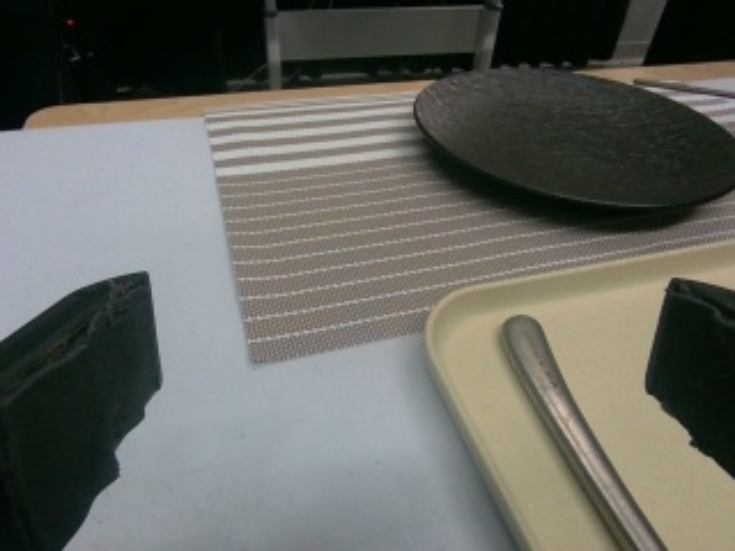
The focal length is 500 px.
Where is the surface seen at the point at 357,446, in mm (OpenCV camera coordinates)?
(-4, 59, 171)

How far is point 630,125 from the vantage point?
0.366 m

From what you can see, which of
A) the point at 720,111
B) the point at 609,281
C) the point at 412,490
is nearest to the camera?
the point at 412,490

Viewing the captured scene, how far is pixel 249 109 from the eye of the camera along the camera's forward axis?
38.8 centimetres

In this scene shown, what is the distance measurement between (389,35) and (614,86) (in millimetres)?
1469

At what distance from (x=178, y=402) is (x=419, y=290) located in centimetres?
11.4

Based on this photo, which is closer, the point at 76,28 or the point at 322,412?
the point at 322,412

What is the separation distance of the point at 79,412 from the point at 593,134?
372mm

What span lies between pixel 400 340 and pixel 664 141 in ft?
0.859

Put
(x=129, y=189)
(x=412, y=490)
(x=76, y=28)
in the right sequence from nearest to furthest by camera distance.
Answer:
(x=412, y=490), (x=129, y=189), (x=76, y=28)

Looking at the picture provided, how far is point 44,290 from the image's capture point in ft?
0.721

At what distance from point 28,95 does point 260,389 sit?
52.54 inches

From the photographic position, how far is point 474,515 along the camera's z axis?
6.11 inches

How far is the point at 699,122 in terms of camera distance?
35.0 centimetres

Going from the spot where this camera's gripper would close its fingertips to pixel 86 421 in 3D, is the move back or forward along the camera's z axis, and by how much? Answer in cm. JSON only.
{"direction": "back", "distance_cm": 4.6}

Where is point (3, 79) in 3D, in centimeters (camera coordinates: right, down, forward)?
(-83.7, -45.2, 111.9)

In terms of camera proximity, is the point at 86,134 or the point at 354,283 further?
the point at 86,134

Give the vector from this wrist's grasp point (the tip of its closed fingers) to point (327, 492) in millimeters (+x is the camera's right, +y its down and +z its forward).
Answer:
(-20, 61, 44)

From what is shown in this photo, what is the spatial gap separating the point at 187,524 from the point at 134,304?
0.098 meters

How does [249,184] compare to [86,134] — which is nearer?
[249,184]

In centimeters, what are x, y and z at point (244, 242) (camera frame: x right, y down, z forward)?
(-6.3, -1.7, 25.4)

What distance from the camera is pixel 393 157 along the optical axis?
0.335 metres

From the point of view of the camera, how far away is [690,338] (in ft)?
0.260

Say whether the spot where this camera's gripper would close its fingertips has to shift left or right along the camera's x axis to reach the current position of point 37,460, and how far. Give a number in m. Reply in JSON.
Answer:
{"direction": "left", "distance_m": 0.046}

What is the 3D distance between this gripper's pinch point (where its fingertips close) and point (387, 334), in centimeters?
9.9

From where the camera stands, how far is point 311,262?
0.244 metres

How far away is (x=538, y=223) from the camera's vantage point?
281mm
